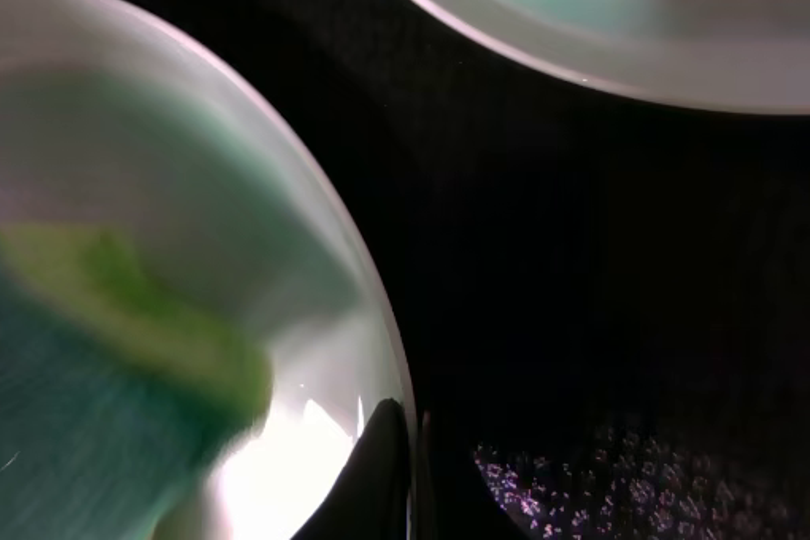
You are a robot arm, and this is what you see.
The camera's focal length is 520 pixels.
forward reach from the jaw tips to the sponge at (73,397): 2.2 cm
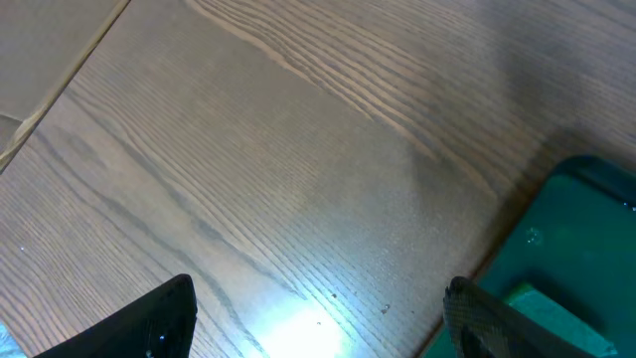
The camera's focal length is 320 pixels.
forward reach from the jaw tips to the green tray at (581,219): 15.6 cm
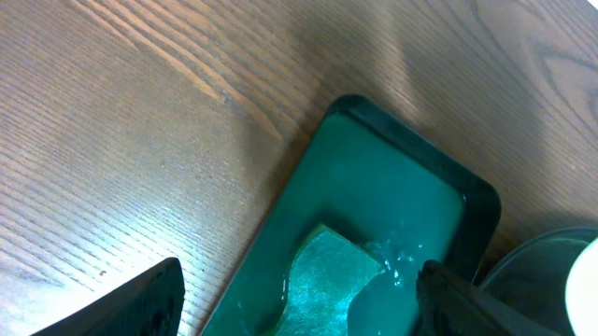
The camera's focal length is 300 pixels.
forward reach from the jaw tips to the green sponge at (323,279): 10.7 cm
